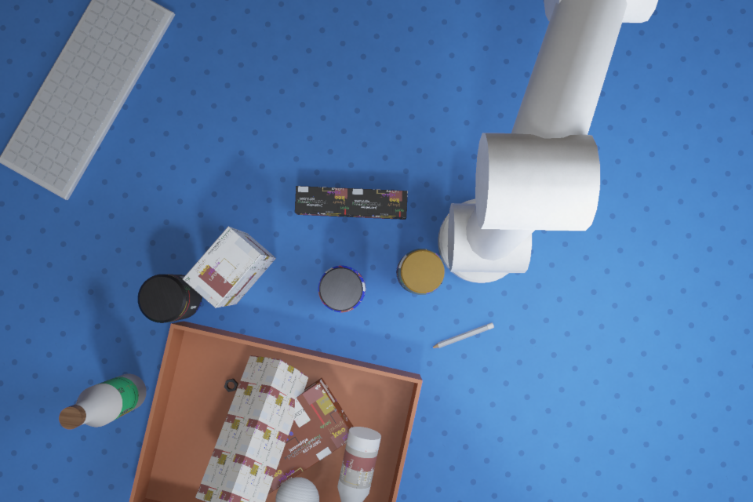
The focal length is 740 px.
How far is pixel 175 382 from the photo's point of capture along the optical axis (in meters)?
1.214

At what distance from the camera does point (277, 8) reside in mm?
1242

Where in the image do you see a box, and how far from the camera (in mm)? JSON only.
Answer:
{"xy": [229, 268], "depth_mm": 1066}

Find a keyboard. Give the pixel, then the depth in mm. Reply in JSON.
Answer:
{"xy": [85, 92], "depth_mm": 1219}

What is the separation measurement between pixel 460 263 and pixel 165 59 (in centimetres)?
60.5

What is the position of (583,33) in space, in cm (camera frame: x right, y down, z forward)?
(22.8, -23.9, 81.2)

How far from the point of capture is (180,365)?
121.5 centimetres

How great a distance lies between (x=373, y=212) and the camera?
3.892 feet

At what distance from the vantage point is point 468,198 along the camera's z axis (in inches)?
48.40

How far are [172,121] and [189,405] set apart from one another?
472mm

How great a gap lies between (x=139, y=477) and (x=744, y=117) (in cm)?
114.0

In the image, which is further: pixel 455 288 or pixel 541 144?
pixel 455 288

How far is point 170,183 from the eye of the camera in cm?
123.0

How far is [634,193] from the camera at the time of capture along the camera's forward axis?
4.034 feet

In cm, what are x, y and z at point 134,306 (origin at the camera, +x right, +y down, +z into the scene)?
(-40.0, 9.1, 122.2)

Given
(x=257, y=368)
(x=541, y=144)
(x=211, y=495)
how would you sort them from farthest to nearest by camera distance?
(x=257, y=368), (x=211, y=495), (x=541, y=144)

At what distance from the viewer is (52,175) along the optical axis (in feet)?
3.983

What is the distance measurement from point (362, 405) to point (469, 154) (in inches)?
17.82

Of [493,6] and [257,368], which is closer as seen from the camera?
[257,368]
